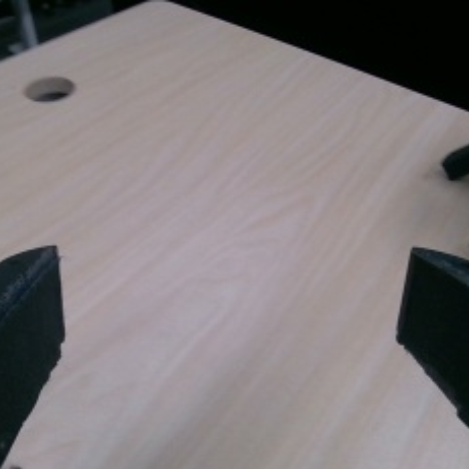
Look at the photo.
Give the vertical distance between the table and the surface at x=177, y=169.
0.000 m.

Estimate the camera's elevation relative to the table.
0.236 m.

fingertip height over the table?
0.147 m.

